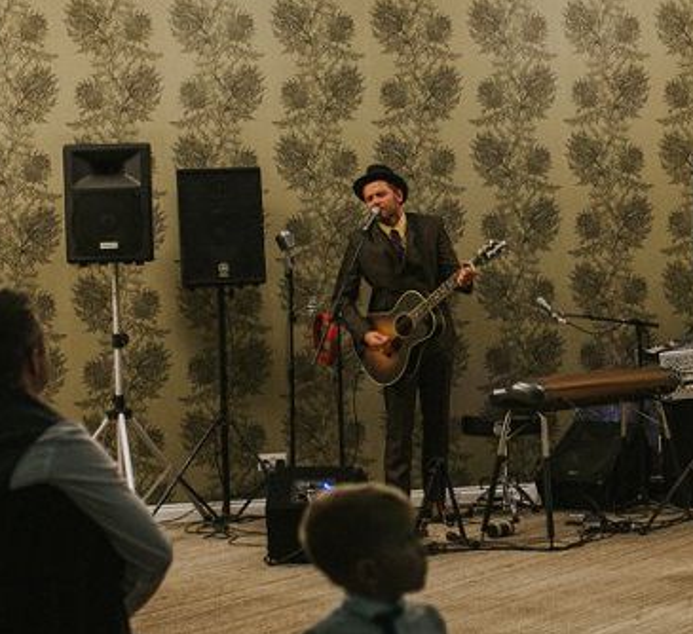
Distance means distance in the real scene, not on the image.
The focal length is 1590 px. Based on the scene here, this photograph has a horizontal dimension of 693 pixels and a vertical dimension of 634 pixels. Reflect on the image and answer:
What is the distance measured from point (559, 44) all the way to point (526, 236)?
3.28 feet

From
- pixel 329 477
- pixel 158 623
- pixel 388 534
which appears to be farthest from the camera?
pixel 329 477

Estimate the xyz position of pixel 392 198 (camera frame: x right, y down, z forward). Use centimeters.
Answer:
(20, -53, 708)

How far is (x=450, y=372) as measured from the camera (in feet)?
24.3

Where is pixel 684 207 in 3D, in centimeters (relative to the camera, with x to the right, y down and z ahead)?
(174, -56, 815)

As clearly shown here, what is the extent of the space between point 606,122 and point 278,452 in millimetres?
2378

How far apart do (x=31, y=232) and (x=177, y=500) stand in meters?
1.43

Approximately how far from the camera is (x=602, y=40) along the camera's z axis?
8.10 meters

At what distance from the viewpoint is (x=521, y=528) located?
7.04 m

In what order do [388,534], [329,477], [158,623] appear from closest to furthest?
[388,534]
[158,623]
[329,477]

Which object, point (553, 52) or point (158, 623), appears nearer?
point (158, 623)

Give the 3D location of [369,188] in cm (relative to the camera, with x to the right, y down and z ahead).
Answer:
(10, -58, 714)

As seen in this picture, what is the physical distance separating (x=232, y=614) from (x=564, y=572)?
4.33 feet

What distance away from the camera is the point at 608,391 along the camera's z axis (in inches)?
261

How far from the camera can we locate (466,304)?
8027 mm

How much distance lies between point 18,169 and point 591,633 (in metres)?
3.73

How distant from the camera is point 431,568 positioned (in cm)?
596

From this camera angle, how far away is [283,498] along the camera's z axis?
622 cm

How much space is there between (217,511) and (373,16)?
2.55 metres

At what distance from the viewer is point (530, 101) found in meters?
8.04

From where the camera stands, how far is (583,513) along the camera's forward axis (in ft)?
24.5

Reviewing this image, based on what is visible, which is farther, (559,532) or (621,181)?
(621,181)

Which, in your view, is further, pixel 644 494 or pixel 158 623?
pixel 644 494
